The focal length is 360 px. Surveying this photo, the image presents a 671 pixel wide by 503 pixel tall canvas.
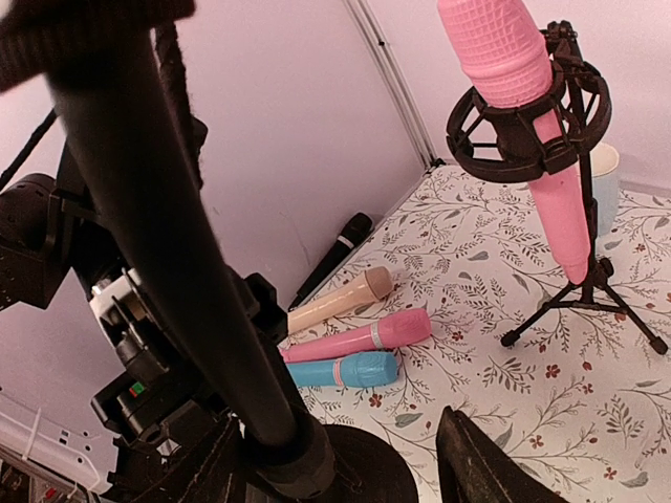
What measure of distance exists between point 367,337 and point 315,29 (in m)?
0.527

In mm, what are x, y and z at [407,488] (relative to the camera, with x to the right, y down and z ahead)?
(42, 143, 178)

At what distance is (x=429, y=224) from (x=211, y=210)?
362 mm

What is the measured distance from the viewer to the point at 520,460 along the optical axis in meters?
0.269

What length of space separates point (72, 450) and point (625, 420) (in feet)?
1.830

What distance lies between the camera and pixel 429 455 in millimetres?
320

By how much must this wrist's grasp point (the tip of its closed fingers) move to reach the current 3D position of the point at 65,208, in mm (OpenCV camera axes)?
(-141, -74, 54)

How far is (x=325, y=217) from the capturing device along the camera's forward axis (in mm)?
677

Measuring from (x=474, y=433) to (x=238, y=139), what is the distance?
1.802ft

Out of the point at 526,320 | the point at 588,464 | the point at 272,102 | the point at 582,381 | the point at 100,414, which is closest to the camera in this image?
the point at 100,414

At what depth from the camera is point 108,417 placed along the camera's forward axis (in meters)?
0.115

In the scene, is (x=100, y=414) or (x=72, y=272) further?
(x=72, y=272)

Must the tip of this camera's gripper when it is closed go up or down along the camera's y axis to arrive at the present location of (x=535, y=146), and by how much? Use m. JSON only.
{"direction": "up", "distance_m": 0.101}

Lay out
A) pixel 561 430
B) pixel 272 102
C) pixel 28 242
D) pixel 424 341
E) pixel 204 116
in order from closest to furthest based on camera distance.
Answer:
pixel 28 242, pixel 561 430, pixel 424 341, pixel 204 116, pixel 272 102

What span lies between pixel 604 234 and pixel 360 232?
43.3 centimetres

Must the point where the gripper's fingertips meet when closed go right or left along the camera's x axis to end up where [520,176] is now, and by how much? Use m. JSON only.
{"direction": "right", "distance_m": 0.084}

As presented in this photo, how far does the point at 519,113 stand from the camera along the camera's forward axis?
0.144 meters

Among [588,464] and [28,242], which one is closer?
[28,242]

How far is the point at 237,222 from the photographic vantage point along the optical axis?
1.898 feet

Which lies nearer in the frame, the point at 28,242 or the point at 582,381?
the point at 28,242

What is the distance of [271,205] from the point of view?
606 millimetres

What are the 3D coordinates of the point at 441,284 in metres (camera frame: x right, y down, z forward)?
(0.148, 0.050, 0.488)

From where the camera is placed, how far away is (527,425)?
291 millimetres

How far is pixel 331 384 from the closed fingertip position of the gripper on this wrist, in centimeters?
35.5

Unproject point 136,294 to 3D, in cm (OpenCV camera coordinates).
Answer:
(-4.5, 1.0, 7.1)

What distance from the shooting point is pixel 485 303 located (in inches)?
16.77

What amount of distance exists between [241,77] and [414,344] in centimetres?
47.6
